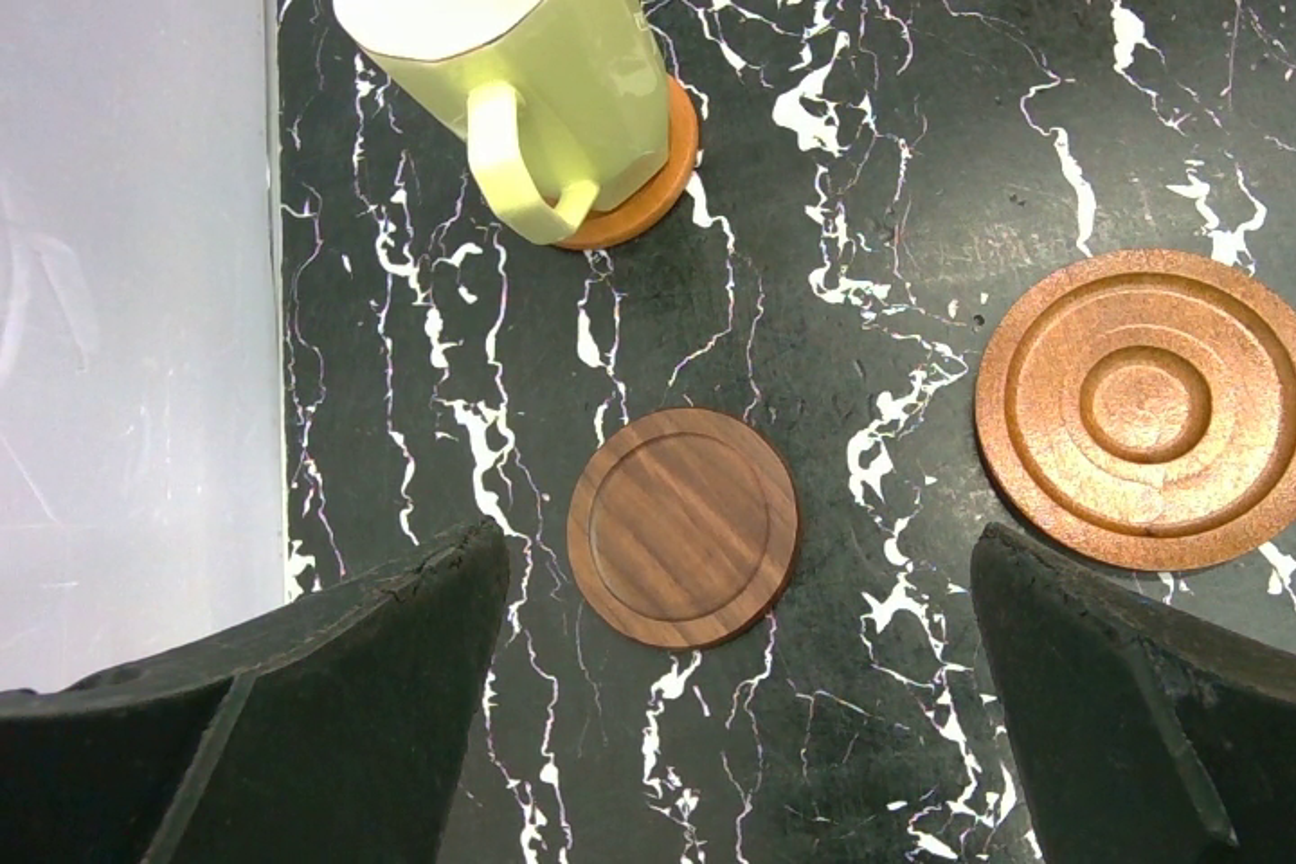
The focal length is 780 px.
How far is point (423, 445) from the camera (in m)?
0.327
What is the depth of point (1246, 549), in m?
0.237
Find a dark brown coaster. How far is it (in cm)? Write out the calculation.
Location: (686, 513)
Endpoints: (683, 409), (683, 647)
Size in pixels = 647 − 409 = 238 px
True size ≈ 8.7 cm
Distance = focal length × true size / size in pixels = 780 × 8.7 / 238 = 28.5 cm
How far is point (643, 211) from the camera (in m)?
0.319
